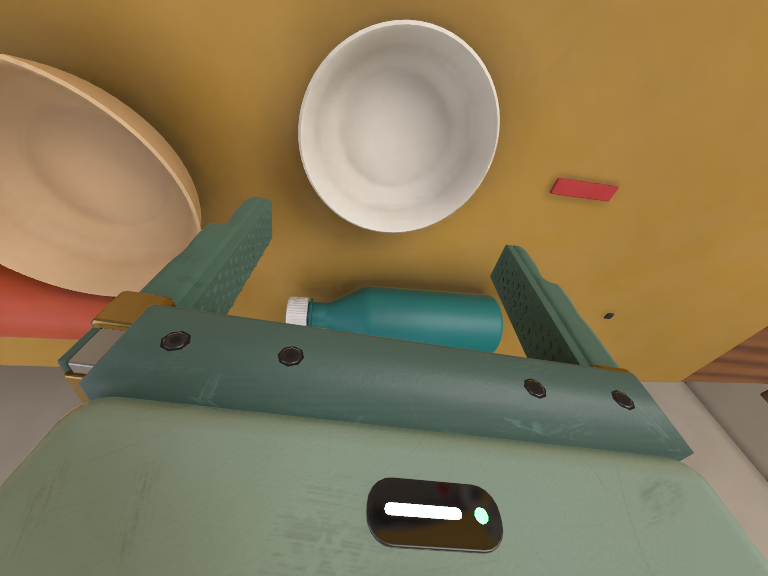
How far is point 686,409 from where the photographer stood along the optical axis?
148.3 cm

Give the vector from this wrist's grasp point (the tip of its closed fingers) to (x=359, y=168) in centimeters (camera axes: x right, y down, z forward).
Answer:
(-1.8, -5.4, 4.8)

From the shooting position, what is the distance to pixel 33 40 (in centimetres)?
15.1

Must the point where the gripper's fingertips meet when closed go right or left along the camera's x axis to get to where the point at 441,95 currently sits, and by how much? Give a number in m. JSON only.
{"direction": "right", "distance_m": 0.029}

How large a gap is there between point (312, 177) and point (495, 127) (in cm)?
10.3

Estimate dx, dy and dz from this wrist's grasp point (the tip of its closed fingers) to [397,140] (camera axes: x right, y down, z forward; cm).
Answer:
(0.5, -6.7, 3.8)

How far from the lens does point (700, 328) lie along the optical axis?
1.207 ft

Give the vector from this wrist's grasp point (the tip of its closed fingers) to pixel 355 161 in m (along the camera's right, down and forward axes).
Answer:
(-0.021, -0.057, 0.045)

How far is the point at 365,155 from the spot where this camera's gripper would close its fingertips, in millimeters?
75

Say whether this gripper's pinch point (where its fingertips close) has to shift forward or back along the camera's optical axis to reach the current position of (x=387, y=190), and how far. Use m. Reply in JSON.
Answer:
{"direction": "forward", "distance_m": 0.059}

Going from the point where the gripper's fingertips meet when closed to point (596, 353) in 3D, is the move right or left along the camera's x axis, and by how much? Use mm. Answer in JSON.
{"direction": "right", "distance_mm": 64}

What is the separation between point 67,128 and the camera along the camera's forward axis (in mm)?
172

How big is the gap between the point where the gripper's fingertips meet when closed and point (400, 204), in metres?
0.071

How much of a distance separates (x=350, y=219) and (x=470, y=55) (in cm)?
10.3

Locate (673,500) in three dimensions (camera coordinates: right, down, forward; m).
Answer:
(0.048, 0.035, 0.051)

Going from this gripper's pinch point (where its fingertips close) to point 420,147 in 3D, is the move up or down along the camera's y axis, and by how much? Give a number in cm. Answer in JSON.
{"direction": "up", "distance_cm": 6.4}

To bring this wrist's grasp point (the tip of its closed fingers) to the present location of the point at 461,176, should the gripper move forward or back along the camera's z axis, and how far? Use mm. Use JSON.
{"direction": "forward", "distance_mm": 44}

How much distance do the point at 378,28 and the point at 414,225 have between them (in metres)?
0.103

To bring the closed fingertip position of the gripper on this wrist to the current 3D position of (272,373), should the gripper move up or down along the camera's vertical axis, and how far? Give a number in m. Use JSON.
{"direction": "down", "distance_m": 0.038}

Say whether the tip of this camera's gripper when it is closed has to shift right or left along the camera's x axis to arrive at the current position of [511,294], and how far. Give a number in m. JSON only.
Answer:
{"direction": "right", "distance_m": 0.054}
